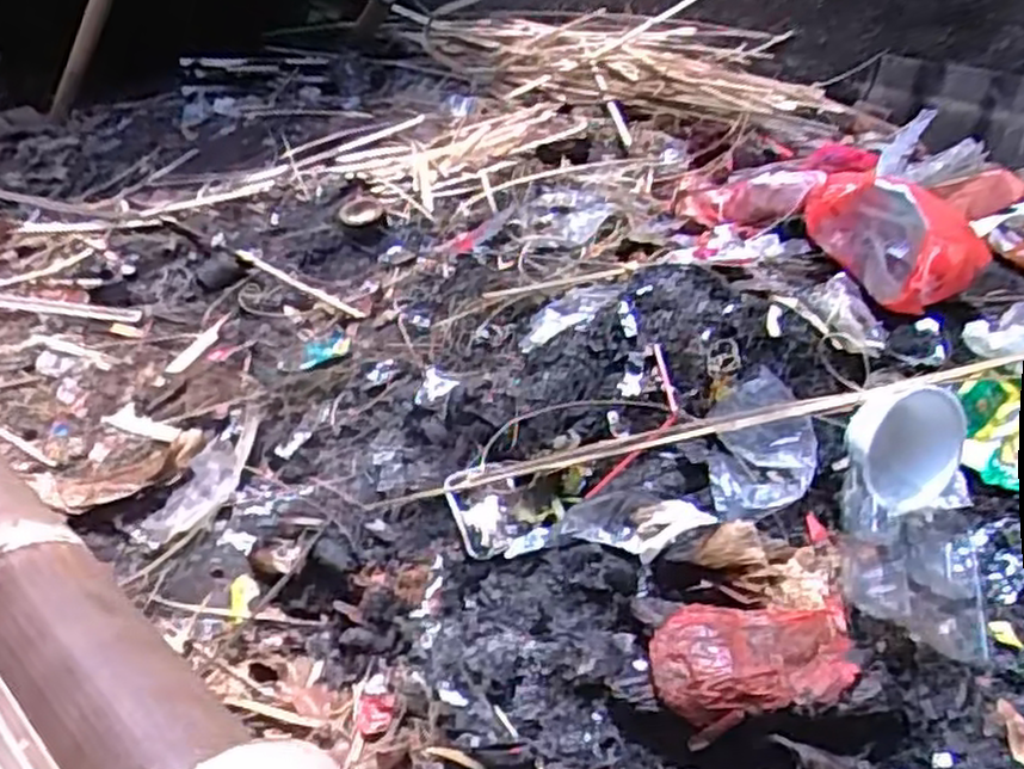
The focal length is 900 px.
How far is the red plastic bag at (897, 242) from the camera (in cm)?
114.9
